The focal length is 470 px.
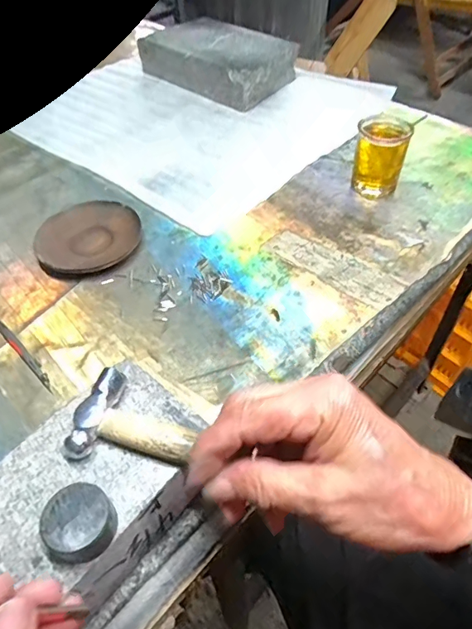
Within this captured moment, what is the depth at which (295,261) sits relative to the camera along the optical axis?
0.50m

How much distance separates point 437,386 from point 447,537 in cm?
88.8

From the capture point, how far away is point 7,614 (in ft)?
0.56

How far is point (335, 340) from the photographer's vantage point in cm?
43.2

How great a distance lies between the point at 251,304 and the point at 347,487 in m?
0.28

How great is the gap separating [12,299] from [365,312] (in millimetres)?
353

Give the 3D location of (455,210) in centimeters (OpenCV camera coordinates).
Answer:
(25.9, -12.3, 55.3)

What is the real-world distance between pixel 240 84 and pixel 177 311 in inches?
16.31

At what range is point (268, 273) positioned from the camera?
0.49 metres

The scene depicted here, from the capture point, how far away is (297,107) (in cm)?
71.9

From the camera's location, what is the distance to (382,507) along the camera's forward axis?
0.19 meters

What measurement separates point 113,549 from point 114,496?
29 mm

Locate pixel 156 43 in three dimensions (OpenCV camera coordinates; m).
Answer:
(-0.133, -0.452, 0.779)

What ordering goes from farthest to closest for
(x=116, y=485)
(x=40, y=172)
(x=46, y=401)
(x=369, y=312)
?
(x=40, y=172) > (x=369, y=312) > (x=46, y=401) > (x=116, y=485)

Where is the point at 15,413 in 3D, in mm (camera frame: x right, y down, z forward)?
(-186, 83, 393)

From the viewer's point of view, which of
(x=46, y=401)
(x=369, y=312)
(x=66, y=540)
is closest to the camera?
(x=66, y=540)

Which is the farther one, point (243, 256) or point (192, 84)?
point (192, 84)

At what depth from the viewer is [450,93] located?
215.1 cm

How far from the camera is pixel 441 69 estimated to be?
2.12m

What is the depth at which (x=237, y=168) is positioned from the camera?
625 mm

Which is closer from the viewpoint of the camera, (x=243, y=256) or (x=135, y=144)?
(x=243, y=256)

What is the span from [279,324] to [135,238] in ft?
0.66
